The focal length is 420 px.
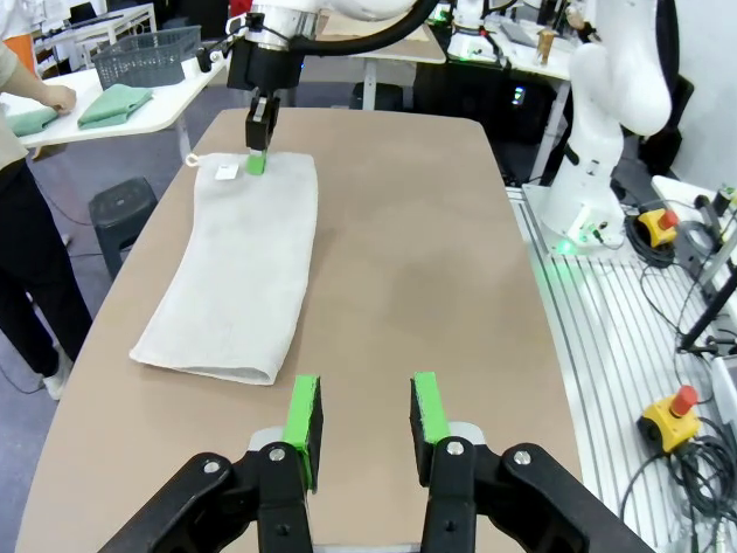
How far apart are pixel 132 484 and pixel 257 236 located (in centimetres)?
35.2

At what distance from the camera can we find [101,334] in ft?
1.530

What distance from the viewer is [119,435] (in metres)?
0.382

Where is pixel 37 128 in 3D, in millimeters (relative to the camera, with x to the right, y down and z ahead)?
(-940, -429, 894)

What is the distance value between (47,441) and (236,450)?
23.6 cm

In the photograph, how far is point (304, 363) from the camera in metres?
0.464

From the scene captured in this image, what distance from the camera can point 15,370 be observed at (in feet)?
4.296

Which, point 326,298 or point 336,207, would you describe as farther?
point 336,207

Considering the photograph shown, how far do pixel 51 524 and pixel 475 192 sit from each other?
77.3 centimetres

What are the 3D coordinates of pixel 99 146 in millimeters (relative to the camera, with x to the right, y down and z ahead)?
(-1936, -947, 2546)

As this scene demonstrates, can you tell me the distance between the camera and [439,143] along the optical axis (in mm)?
821

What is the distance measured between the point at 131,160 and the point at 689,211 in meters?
2.897

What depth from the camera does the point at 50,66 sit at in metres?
3.048

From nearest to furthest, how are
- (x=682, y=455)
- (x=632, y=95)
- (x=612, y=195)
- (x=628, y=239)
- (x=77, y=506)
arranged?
(x=77, y=506), (x=682, y=455), (x=632, y=95), (x=612, y=195), (x=628, y=239)

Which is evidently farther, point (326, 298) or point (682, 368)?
point (682, 368)

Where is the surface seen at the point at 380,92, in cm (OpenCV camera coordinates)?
(6.9, -106.3, 231.2)

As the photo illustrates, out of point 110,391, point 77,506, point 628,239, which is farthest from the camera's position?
point 628,239

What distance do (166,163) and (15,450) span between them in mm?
1872

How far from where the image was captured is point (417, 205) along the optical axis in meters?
0.673

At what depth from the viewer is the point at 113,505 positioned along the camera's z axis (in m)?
0.328

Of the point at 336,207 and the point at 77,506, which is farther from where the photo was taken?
the point at 336,207

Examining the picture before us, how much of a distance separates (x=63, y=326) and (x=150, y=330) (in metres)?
0.826

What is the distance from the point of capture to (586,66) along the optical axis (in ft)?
2.077
